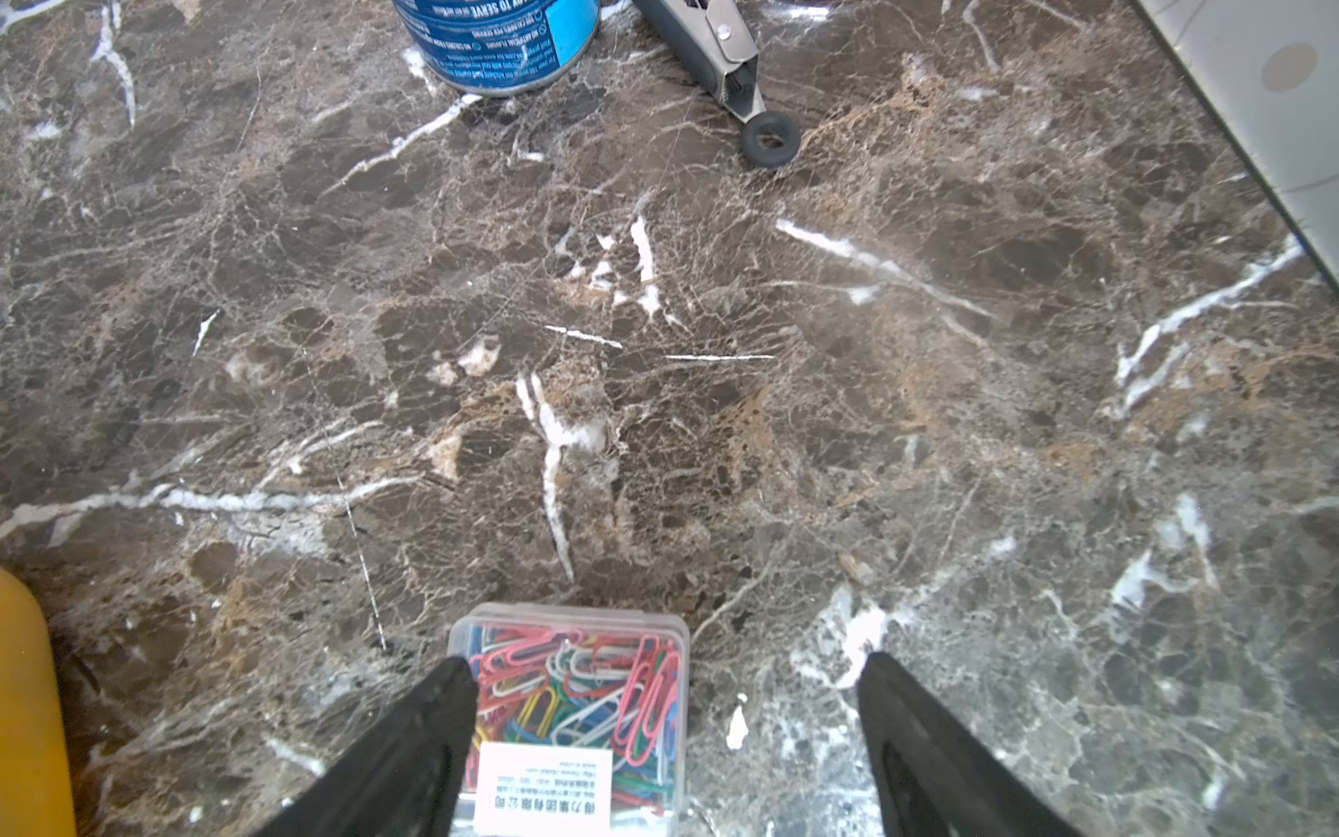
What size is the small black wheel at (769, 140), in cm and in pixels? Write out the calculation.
Physical size ≈ 2.4 cm
Edge pixels: (740, 133), (799, 147)
Size in the image = √((799 - 740)² + (147 - 133)²) = 61 px
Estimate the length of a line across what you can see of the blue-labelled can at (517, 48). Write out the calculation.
Physical size ≈ 6.7 cm
Edge pixels: (418, 48), (586, 48)
Size in the image = 586 - 418 = 168 px
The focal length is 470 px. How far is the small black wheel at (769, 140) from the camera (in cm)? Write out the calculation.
Depth = focal length × physical size / size in the image = 470 × 2.4 / 61 = 18.5 cm
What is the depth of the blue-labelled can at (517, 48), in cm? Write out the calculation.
Depth = focal length × physical size / size in the image = 470 × 6.7 / 168 = 18.7 cm
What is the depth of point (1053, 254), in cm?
17.8
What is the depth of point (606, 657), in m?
0.13
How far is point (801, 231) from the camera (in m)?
0.18
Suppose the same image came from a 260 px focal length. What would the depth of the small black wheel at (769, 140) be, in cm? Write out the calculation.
Depth = focal length × physical size / size in the image = 260 × 2.4 / 61 = 10.2 cm
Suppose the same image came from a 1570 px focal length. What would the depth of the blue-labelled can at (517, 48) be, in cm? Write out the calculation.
Depth = focal length × physical size / size in the image = 1570 × 6.7 / 168 = 62.6 cm
